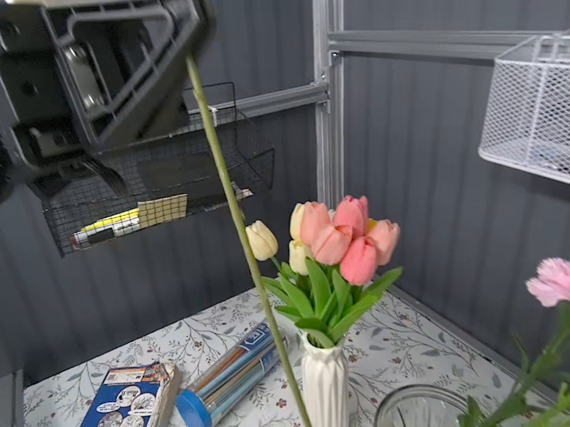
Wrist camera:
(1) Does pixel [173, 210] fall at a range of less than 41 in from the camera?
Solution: yes
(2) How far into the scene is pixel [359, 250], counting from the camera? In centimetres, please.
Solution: 38.3
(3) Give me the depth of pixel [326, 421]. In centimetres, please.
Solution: 51.3
